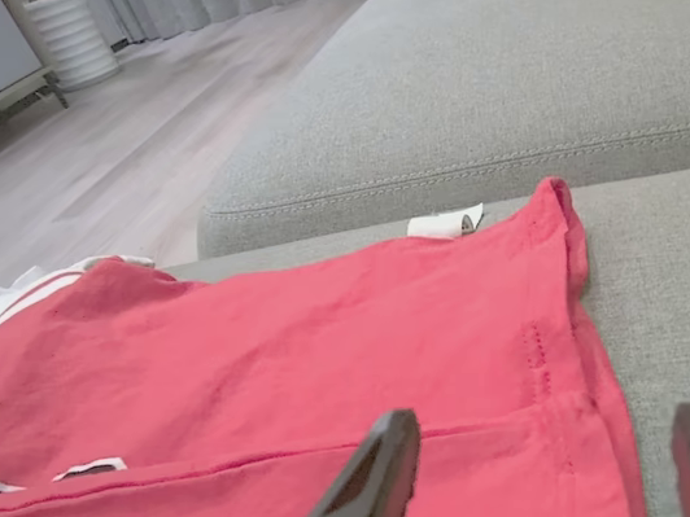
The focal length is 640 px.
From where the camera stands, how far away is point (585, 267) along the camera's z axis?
0.760 ft

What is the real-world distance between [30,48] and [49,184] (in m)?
1.034

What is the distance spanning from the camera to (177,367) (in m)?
0.266

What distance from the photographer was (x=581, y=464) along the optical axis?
0.150 m

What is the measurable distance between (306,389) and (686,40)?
17.79 inches

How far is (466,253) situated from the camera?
25.8 centimetres

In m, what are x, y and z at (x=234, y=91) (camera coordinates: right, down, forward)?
(-0.341, -0.541, 2.448)

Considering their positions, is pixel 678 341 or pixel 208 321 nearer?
pixel 678 341

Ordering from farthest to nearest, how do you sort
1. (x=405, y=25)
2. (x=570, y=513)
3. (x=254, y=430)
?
1. (x=405, y=25)
2. (x=254, y=430)
3. (x=570, y=513)

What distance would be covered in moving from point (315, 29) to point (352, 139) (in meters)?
2.531

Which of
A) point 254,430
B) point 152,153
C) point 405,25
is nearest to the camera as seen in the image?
point 254,430

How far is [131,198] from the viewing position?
71.77 inches

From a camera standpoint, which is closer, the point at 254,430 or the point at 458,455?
the point at 458,455

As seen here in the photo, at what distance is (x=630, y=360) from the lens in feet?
0.616

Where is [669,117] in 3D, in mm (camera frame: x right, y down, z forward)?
(219, -102, 424)

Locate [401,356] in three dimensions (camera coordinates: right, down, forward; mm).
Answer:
(18, 33, 222)

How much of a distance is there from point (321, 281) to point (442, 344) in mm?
78

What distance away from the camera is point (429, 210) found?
1.561 feet

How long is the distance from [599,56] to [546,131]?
0.374 feet

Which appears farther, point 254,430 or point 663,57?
point 663,57

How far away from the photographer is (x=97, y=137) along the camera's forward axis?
2.456 m

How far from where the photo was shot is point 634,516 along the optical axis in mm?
135

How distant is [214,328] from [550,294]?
0.139 meters
